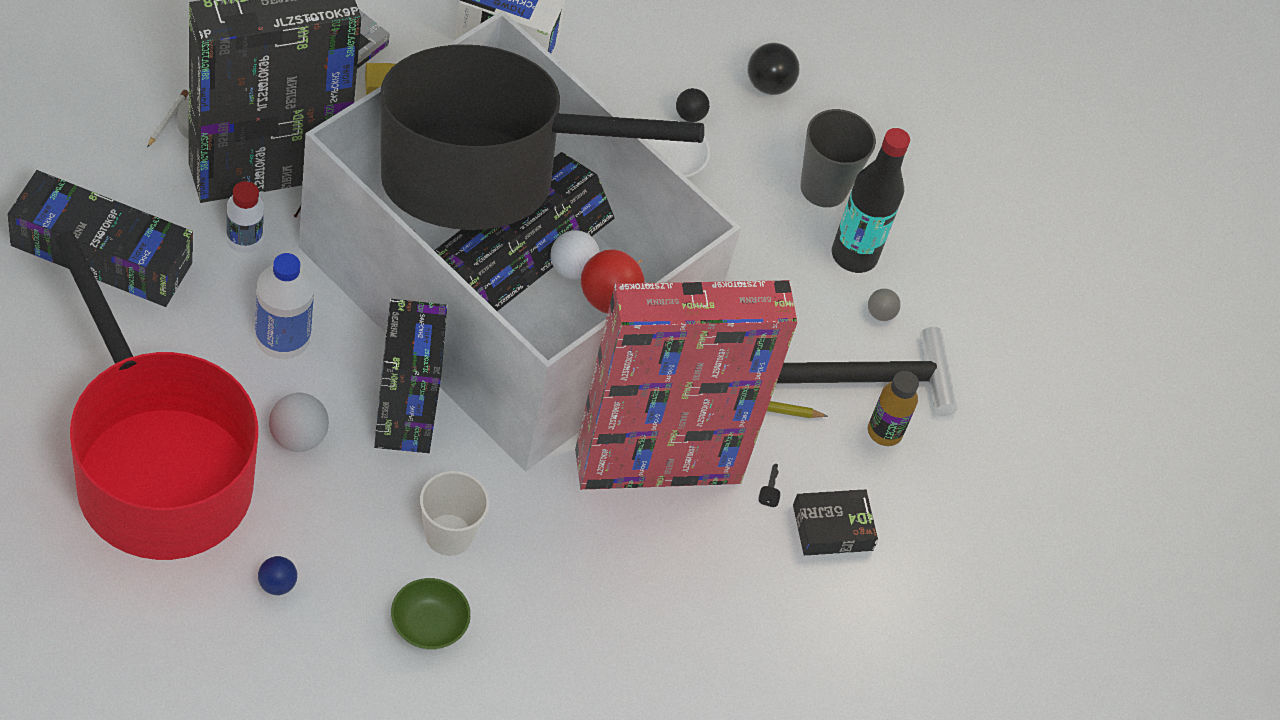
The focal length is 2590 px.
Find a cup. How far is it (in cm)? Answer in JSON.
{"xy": [452, 511], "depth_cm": 290.8}
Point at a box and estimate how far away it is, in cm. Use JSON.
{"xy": [102, 237], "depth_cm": 297.5}
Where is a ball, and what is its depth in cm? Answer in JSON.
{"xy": [692, 105], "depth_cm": 324.6}
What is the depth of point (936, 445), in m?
3.06
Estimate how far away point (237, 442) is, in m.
2.92
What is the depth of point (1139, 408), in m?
3.14
